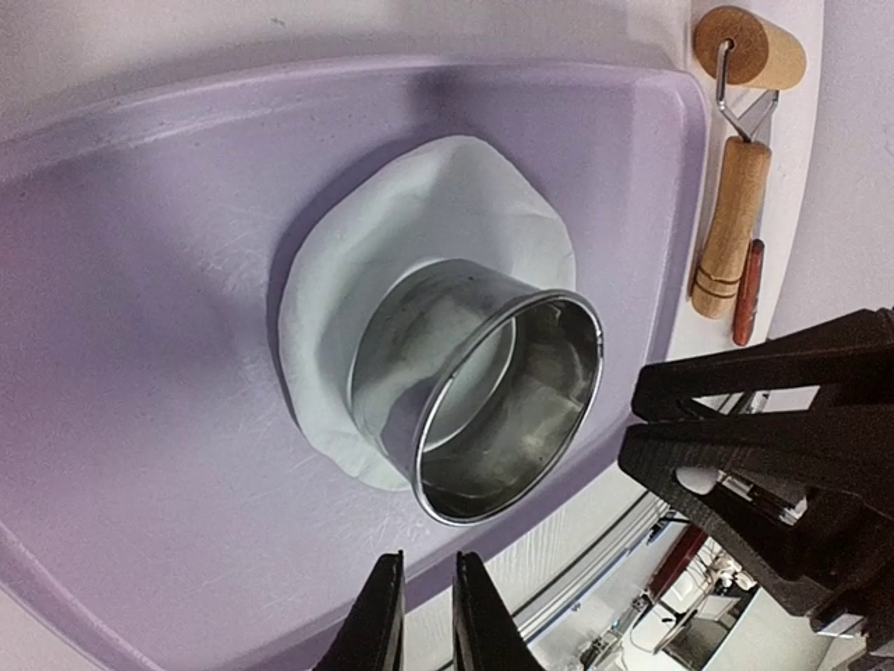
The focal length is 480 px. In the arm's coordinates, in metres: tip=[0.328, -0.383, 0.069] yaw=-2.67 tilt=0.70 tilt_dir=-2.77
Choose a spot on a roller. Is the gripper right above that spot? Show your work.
Roller: pixel (743, 49)
Going straight down, the gripper lands at: (311, 435)
Offset right in the image ≈ 0.201 m
Offset up in the image ≈ 0.123 m
Image right, in the arm's axes = (cos(yaw), sin(yaw)) = (cos(-2.67), sin(-2.67)) = (-0.891, -0.454)
Image up, in the arm's axes = (-sin(yaw), cos(yaw)) = (0.454, -0.891)
Move = offset right × image right + offset up × image up = 0.201 × (-0.891, -0.454) + 0.123 × (0.454, -0.891) = (-0.123, -0.201) m
Target = tip + move = (0.328, -0.383) + (-0.123, -0.201) = (0.205, -0.584) m
Distance to move = √((-0.123)² + (-0.201)²) = 0.236 m
Lined up (within 0.02 m)? 0.236 ≥ 0.02, so no
